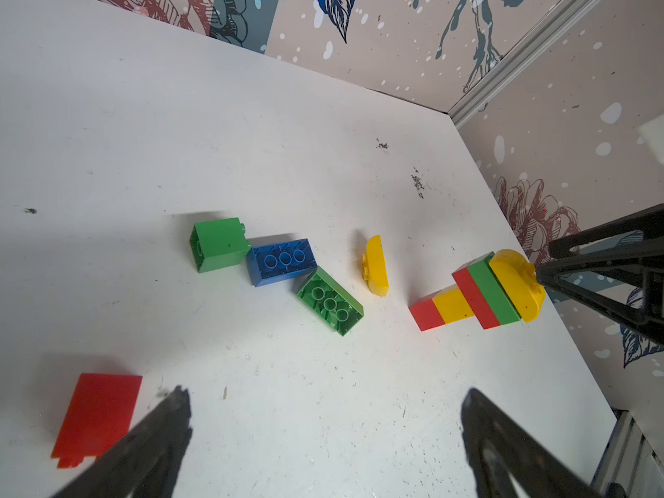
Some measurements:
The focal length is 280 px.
The separation between the fingertips and the blue brick near (277,262) measures 18.7 cm.
Moving straight along its axis, the tool tip reaches the level of the long green brick near (496,296) after 16.6 cm.
